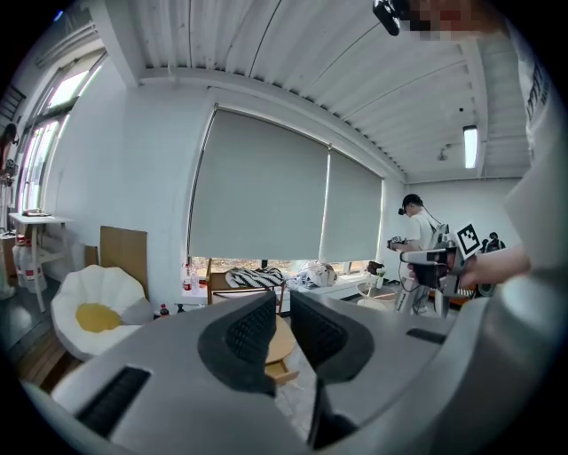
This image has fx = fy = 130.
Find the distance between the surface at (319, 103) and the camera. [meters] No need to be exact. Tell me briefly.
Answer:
Looking through the camera, the surface at (319, 103) is about 1.40 m away.
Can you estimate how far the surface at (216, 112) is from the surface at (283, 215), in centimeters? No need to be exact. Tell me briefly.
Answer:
Between the surface at (283, 215) and the surface at (216, 112), the distance is 155 cm.
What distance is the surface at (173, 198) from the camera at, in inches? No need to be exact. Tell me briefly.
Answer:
The z-distance from the camera to the surface at (173, 198) is 40 in.
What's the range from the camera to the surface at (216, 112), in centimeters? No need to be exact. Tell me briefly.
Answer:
Seen from the camera, the surface at (216, 112) lies at a depth of 123 cm.
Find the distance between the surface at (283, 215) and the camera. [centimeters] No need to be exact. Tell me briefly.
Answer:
The z-distance from the camera to the surface at (283, 215) is 166 cm.
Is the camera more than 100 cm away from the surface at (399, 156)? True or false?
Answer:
True
